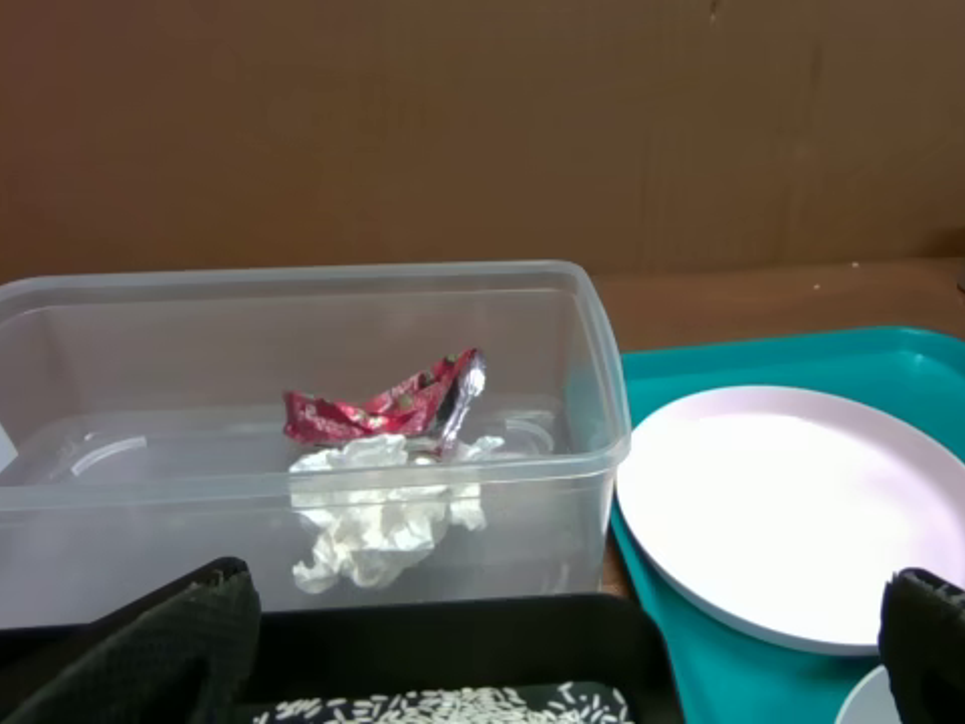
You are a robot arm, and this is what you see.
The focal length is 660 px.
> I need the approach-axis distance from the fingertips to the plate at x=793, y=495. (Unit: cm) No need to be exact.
Approx. 21 cm.
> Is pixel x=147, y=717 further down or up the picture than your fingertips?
In the picture, pixel x=147, y=717 appears further down.
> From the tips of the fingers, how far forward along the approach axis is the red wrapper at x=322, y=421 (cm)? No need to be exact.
About 22 cm along the axis.
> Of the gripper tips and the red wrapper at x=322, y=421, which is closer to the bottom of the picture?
The gripper tips are closer to the bottom edge than the red wrapper at x=322, y=421.
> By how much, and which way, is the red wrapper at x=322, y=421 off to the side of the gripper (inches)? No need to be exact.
5 in left to line up with the red wrapper at x=322, y=421.
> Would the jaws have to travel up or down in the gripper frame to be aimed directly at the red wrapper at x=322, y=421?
In the gripper's own frame, the vertical direction toward the red wrapper at x=322, y=421 is down.
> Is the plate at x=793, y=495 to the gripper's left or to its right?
I'd say right.
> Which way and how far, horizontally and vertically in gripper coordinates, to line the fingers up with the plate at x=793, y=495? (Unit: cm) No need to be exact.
Aligning the claw with the plate at x=793, y=495 in the gripper frame takes 12 cm right and 14 cm down.
